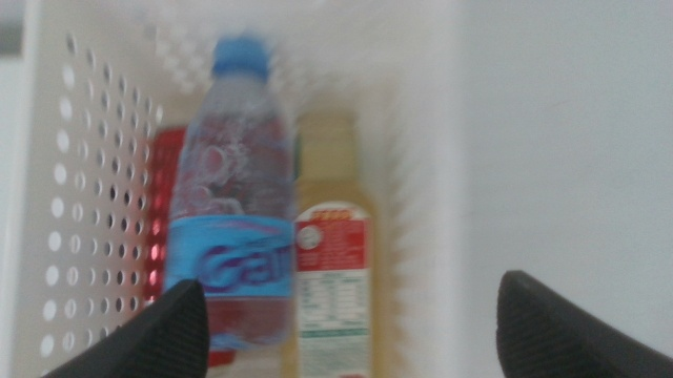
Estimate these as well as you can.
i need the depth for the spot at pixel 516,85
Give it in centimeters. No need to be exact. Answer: 35 cm.
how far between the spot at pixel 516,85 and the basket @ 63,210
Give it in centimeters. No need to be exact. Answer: 30 cm.
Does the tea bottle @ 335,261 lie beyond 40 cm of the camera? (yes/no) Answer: No.
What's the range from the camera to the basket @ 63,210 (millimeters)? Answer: 220 mm.
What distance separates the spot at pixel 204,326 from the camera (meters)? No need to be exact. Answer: 0.12 m.
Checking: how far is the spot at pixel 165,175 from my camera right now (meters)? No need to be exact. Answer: 0.31 m.
